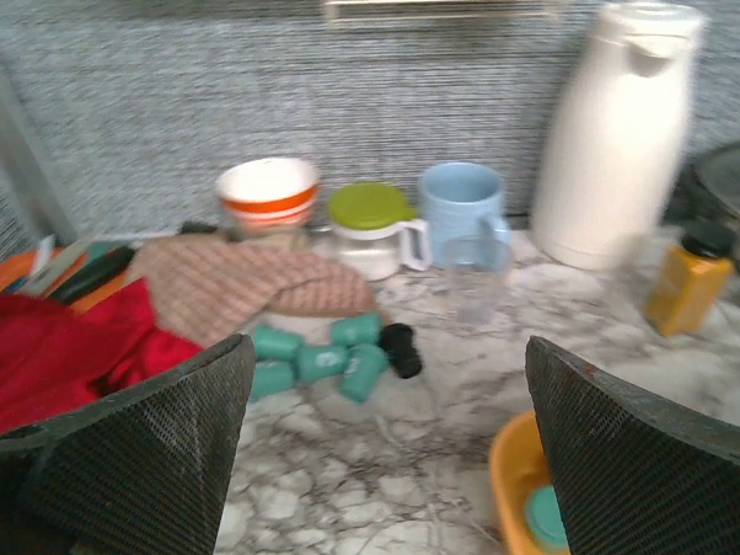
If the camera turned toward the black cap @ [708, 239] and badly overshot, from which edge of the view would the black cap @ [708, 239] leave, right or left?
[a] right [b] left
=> b
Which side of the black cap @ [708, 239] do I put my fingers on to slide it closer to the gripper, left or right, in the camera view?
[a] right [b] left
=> a
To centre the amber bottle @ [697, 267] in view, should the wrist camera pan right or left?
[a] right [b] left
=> a
